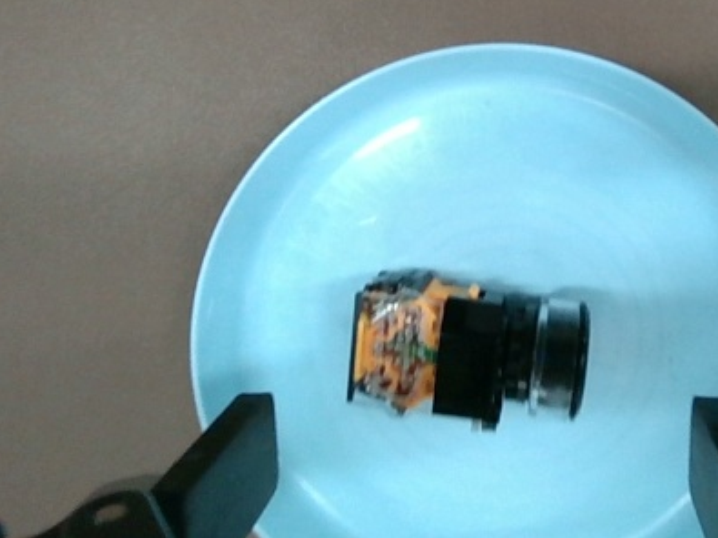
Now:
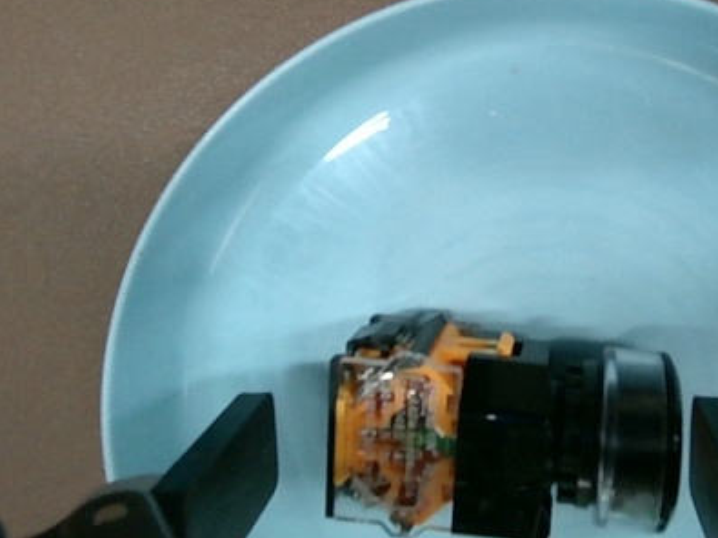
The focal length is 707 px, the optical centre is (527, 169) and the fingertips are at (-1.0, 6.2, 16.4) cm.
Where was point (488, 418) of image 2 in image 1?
[459, 338]
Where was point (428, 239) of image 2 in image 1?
[422, 218]
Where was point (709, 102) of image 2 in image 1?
[621, 131]
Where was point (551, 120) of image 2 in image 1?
[512, 139]
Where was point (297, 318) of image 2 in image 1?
[327, 271]
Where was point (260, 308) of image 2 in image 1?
[301, 263]
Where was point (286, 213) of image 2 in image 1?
[322, 197]
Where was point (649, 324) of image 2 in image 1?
[576, 284]
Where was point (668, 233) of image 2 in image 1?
[591, 221]
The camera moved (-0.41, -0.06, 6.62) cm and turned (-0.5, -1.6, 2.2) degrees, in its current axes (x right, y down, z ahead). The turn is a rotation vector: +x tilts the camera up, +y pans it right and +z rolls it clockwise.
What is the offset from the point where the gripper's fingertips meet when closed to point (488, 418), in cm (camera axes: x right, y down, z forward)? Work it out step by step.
In image 1: (459, 338)
Lens distortion: small
Without the rotation = (459, 338) rotated by (0.5, 1.6, -2.2) degrees = (485, 333)
Parallax in y = 333 − 418 = -85 px
Pixels from centre = 333 − 169 = 164 px
Depth = (focal length × move down − pixels from centre × move ahead) ÷ parallax = (707 × (-0.06) − 164 × 6.62) ÷ (-85) = (-42.42 − 1085.68) ÷ (-85) = -1128.1 ÷ (-85) = 13.3 cm
Right of the camera = (x − centre x) × depth ÷ focal length = (488 − 527) × 13.3 ÷ 707 = -0.7 cm
Down from the camera = (y − centre y) × depth ÷ focal length = (418 − 169) × 13.3 ÷ 707 = 4.7 cm
Offset = (right, down, depth) − fingertips = (-0.7, 4.7, 13.3) − (-1.0, 6.2, 16.4) = (0.3, -1.5, -3.1) cm
Would the fingertips close on that exact spot? maybe
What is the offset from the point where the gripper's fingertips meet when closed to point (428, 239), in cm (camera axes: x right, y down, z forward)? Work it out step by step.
In image 1: (422, 218)
Lens distortion: small
Without the rotation = (422, 218) rotated by (0.5, 1.6, -2.2) degrees = (444, 215)
Parallax in y = 215 − 239 = -24 px
Pixels from centre = 215 − 169 = 46 px
Depth = (focal length × move down − pixels from centre × move ahead) ÷ parallax = (707 × (-0.06) − 46 × 6.62) ÷ (-24) = (-42.42 − 304.52) ÷ (-24) = -346.94 ÷ (-24) = 14.5 cm
Right of the camera = (x − centre x) × depth ÷ focal length = (428 − 527) × 14.5 ÷ 707 = -2.0 cm
Down from the camera = (y − centre y) × depth ÷ focal length = (239 − 169) × 14.5 ÷ 707 = 1.4 cm
Offset = (right, down, depth) − fingertips = (-2.0, 1.4, 14.5) − (-1.0, 6.2, 16.4) = (-1.0, -4.8, -1.9) cm
Would the fingertips close on that exact spot? no
